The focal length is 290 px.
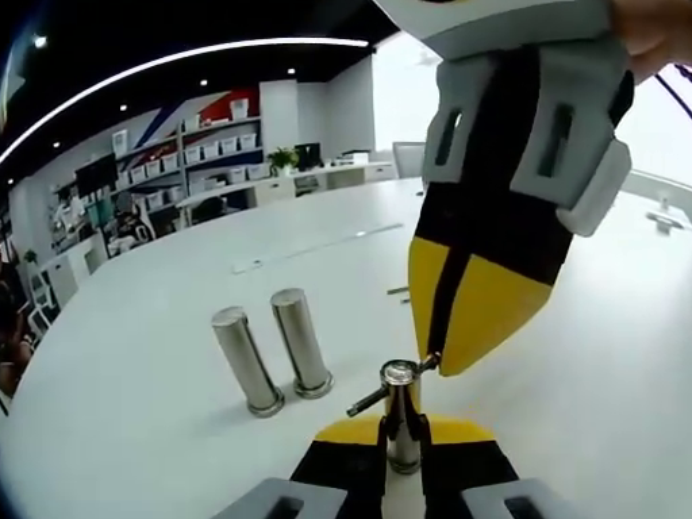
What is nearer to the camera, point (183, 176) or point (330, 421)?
point (330, 421)

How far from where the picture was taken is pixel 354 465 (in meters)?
0.066

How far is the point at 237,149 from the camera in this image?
4.735 metres

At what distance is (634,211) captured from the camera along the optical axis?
1.899ft

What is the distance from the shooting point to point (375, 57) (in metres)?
3.881

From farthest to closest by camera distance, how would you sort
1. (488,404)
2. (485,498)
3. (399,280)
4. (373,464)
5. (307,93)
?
(307,93)
(399,280)
(488,404)
(373,464)
(485,498)

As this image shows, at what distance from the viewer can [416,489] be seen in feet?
0.311

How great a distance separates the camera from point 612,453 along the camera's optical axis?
0.233ft

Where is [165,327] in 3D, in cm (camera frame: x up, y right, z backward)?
(-6.8, -20.5, -26.8)

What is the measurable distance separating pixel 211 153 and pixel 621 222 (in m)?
5.384

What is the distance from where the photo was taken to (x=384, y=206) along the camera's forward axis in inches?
26.44

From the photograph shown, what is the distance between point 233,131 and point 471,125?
5551 millimetres

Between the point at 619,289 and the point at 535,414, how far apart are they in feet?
0.731

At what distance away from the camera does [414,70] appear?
10.542 ft

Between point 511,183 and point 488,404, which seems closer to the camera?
point 511,183

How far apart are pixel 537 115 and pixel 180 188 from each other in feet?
17.537

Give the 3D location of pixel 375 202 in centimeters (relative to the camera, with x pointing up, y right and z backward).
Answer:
(15.1, 7.3, -73.8)
